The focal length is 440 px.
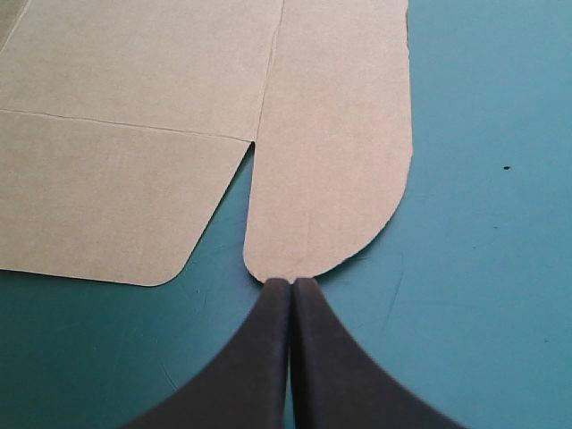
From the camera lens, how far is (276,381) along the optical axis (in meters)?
0.072

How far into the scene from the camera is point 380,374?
7.6 centimetres

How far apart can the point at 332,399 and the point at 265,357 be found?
1.7cm

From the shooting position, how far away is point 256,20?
0.283 meters

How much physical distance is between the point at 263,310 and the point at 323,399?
0.033 m

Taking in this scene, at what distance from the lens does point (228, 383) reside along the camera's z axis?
0.232 ft

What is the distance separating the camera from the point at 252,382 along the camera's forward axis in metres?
0.072

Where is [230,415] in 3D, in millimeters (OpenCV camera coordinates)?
(-8, 31, 61)

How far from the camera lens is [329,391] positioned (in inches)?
2.72

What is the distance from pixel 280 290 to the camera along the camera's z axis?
0.355 ft

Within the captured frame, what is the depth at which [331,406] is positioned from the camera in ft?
0.211

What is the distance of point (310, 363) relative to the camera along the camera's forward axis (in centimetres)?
7.9

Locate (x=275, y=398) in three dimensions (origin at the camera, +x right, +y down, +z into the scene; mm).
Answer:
(-1, 31, 67)

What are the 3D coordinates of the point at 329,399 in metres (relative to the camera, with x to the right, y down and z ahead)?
(0.007, 0.031, 0.066)
